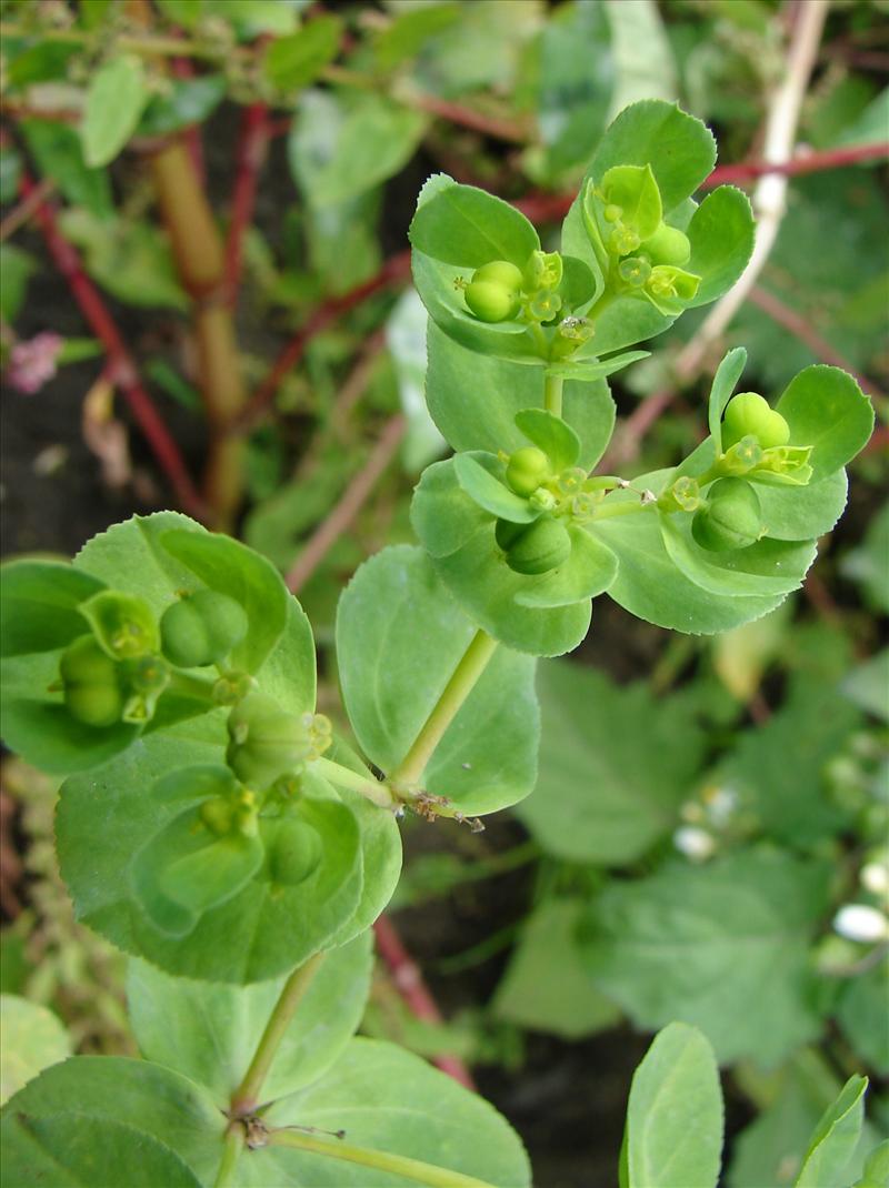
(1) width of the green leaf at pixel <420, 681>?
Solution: 9 millimetres
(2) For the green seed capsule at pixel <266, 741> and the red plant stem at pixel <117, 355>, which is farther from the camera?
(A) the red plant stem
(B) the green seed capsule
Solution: (A) the red plant stem
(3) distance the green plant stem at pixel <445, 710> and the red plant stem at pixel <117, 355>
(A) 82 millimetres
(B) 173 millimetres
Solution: (A) 82 millimetres
